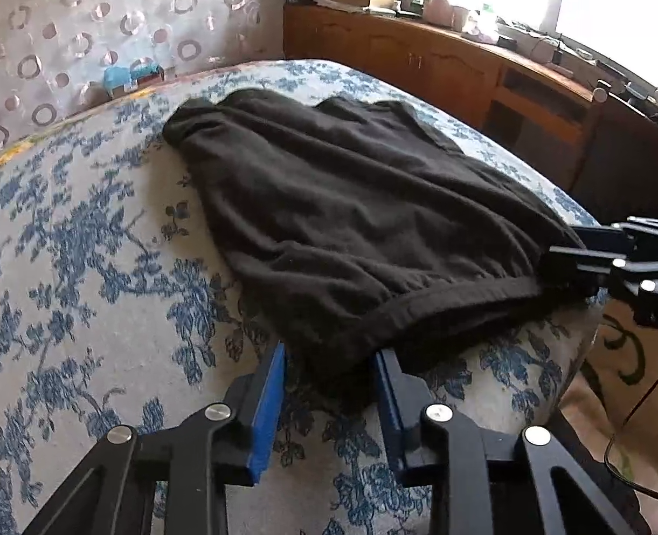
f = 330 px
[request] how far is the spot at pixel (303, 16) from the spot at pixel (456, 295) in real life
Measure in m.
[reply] The direct distance between the spot at pixel (456, 295) and the spot at pixel (303, 16) works out to 2.222 metres.
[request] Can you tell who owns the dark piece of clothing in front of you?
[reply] No, I can't tell who owns it from a picture.
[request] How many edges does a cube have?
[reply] 12 edges
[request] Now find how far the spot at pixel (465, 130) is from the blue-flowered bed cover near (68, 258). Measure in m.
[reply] The estimated distance from the spot at pixel (465, 130) to the blue-flowered bed cover near (68, 258) is 0.373 metres.
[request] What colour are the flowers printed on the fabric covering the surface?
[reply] Blue
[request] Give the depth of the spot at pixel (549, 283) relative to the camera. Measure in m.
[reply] Seen from the camera, the spot at pixel (549, 283) lies at a depth of 0.163 metres.
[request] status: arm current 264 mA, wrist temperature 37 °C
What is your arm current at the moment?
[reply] My arm current is 264 mA.
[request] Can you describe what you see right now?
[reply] A dark, crumpled garment lies on a surface covered in pale fabric with a floral print, with black gripper jaws near it and a wooden cabinet by a bright window in the background.
